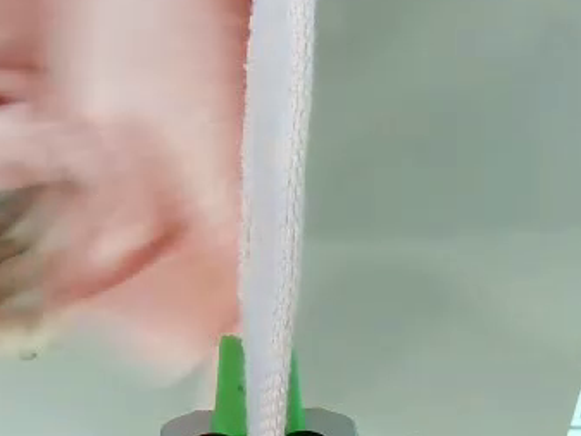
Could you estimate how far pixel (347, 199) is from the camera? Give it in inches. 18.3 in
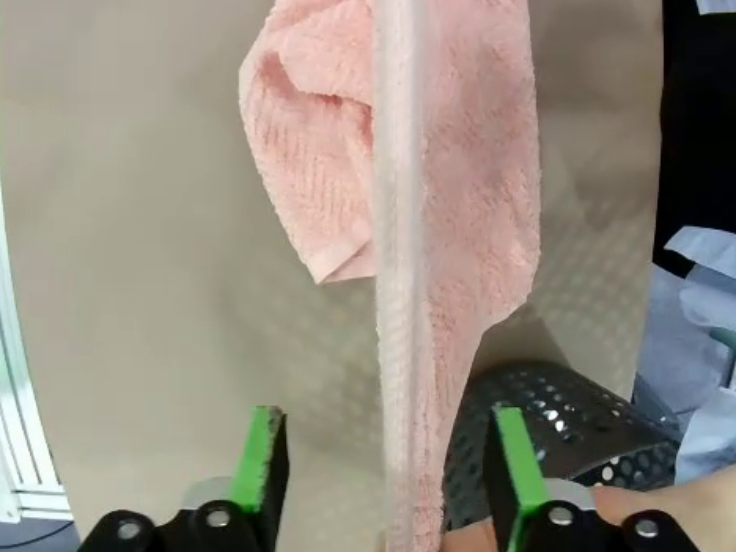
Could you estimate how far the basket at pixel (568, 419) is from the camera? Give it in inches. 15.0 in
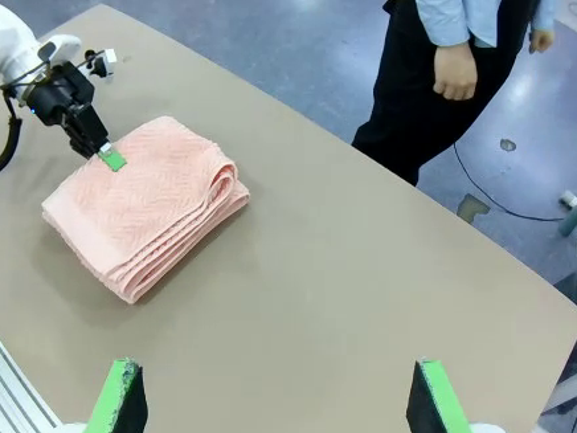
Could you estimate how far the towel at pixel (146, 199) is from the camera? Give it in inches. 25.0 in
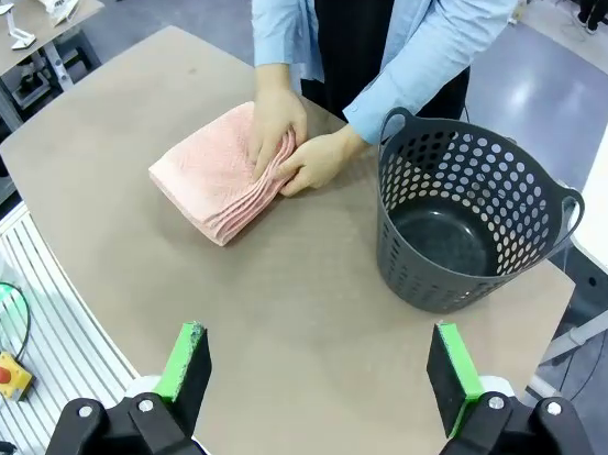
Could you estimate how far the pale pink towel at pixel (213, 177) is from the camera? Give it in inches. 25.6 in
